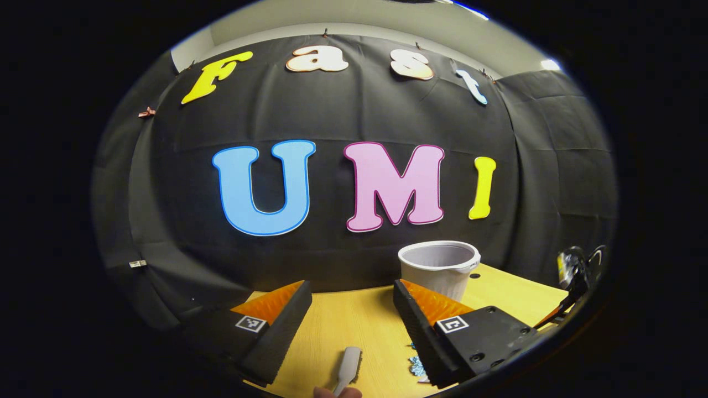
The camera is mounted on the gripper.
farther from lens, the spot at pixel column 486, row 198 or the spot at pixel column 233, row 279: The spot at pixel column 486, row 198
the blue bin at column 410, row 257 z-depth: No blue bin in view
distance the bin at column 440, row 268 to the spot at pixel column 219, row 122: 0.786 meters
